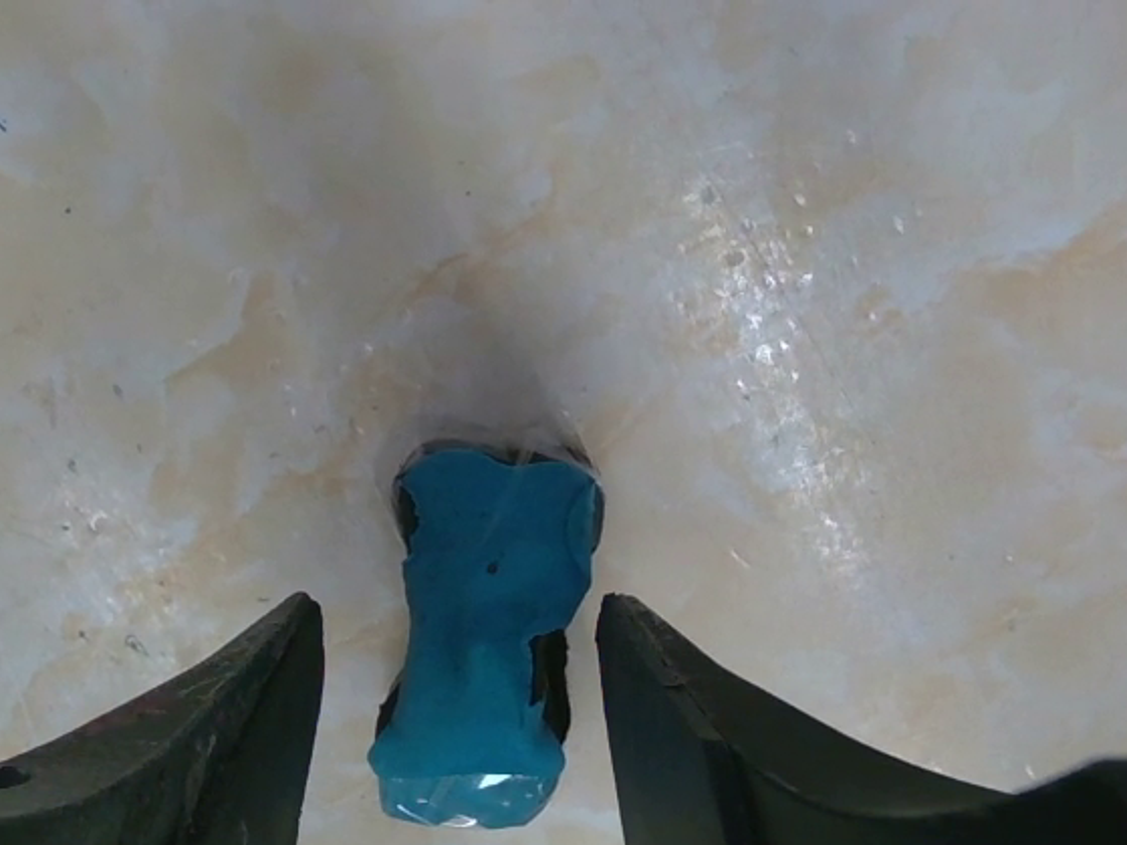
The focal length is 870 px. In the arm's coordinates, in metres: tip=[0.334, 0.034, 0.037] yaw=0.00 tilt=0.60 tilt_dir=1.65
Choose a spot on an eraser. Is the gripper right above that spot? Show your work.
Eraser: pixel (488, 628)
Spot straight below the gripper: (466, 601)
Gap right in the image ≈ 0.004 m
Gap up in the image ≈ -0.005 m
Image right, in the arm's axes = (cos(yaw), sin(yaw)) = (cos(0.00), sin(0.00)) = (1.000, 0.000)
Image up, in the arm's axes = (-sin(yaw), cos(yaw)) = (0.000, 1.000)
Move = gap right × image right + gap up × image up = 0.004 × (1.000, 0.000) + (-0.005) × (0.000, 1.000) = (0.004, -0.005) m
New position = tip + move = (0.334, 0.034) + (0.004, -0.005) = (0.338, 0.029) m
Length of the move = √(0.004² + (-0.005)²) = 0.006 m
Lined up (within 0.02 m)? 0.006 < 0.02, so yes
